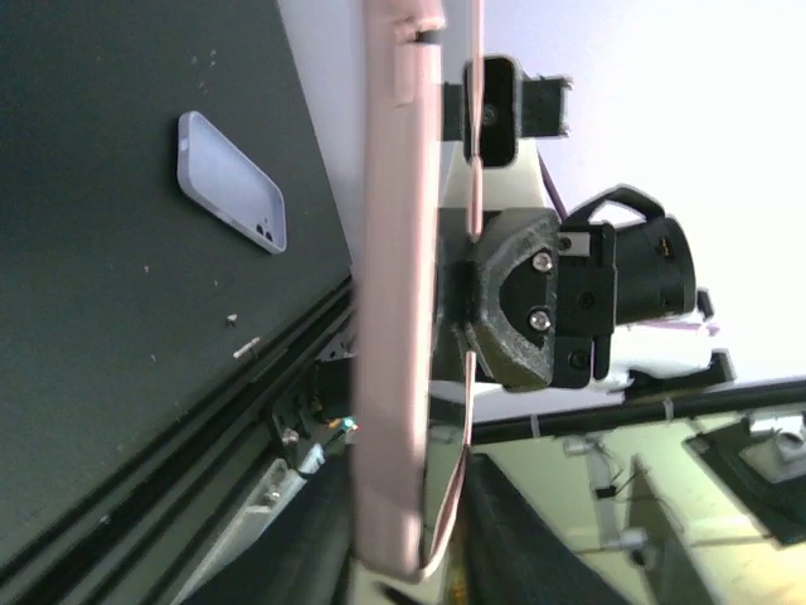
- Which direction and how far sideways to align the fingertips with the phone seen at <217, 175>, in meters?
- Roughly 0.167 m to the left.
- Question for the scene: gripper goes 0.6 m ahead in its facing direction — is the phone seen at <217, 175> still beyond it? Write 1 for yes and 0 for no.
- 0
